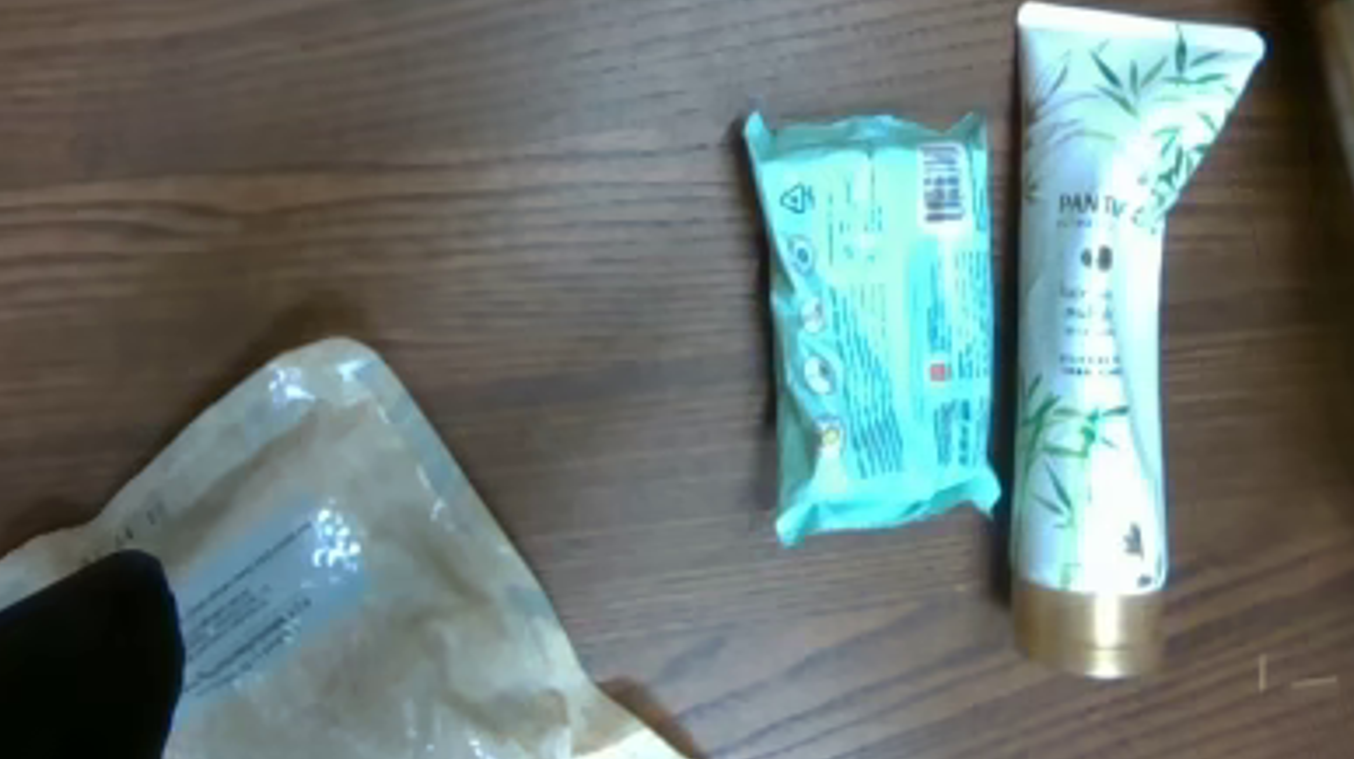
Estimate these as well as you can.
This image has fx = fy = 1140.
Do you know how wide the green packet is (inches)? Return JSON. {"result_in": 2.7}
